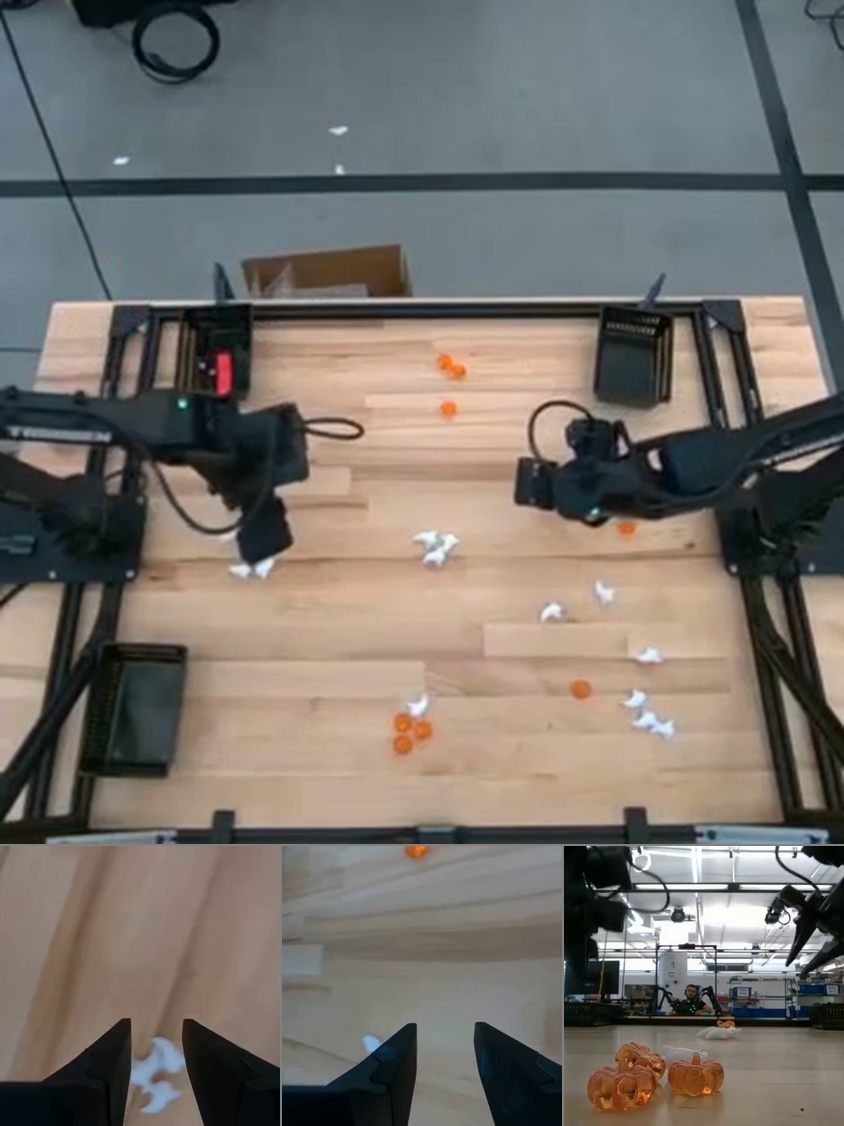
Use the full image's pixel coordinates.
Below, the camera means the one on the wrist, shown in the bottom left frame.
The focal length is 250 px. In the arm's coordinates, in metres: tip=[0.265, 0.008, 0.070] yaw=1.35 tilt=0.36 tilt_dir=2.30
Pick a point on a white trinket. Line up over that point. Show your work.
White trinket: pixel (166, 1056)
Where the gripper would land: (130, 1008)
Offset right in the picture ≈ 0.028 m
Offset up in the picture ≈ -0.039 m
Picture right, in the arm's axes = (cos(yaw), sin(yaw)) = (cos(1.35), sin(1.35)) = (0.219, 0.976)
Picture up, in the arm's axes = (-sin(yaw), cos(yaw)) = (-0.976, 0.219)
Move = offset right × picture right + offset up × picture up = 0.028 × (0.219, 0.976) + (-0.039) × (-0.976, 0.219) = (0.044, 0.019) m
Goal = tip + move = (0.265, 0.008) + (0.044, 0.019) = (0.309, 0.027) m
Distance to move = √(0.044² + 0.019²) = 0.048 m
Lined up already (within 0.02 m)? 0.048 ≥ 0.02, so no
